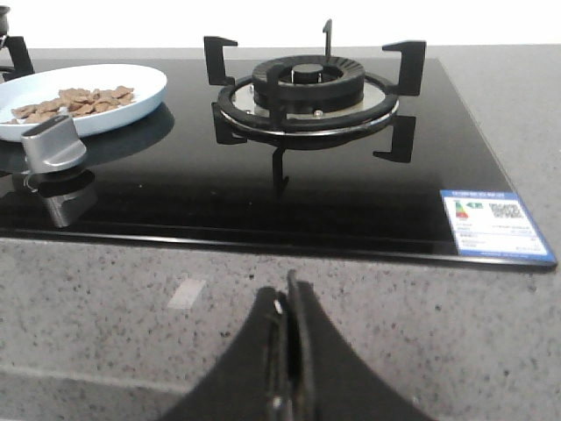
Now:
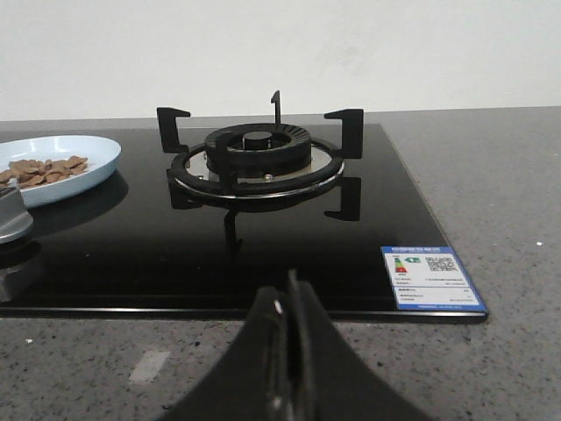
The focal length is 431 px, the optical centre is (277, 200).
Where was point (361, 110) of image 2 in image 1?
[424, 43]
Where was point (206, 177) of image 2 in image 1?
[253, 112]
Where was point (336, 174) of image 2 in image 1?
[389, 113]
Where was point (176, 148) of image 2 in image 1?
[222, 80]
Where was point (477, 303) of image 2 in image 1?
[545, 252]
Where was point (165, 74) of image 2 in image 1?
out of view
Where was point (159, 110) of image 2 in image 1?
[205, 38]
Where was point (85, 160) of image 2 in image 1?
[132, 90]
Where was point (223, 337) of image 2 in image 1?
[277, 272]
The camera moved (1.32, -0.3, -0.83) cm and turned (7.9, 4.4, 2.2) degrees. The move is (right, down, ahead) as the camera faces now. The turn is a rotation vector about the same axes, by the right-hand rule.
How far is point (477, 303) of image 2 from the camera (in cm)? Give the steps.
In image 1: (545, 252)
Lens distortion: small
With the camera's turn undone = (545, 252) rotated by (-7.9, -4.4, -2.2) degrees = (510, 300)
Shift in x = 510 − 477 = 33 px
Pixels from centre = 510 − 277 = 233 px
Depth = (focal length × move right − pixels from centre × move ahead) ÷ shift = (431 × 1.32 − 233 × (-0.83)) ÷ 33 = (568.92 − (-193.39)) ÷ 33 = 762.31 ÷ 33 = 23.1 cm
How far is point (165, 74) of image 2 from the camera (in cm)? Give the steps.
In image 1: out of view, so can't triangulate
Depth by eye ≈ 70.1 cm
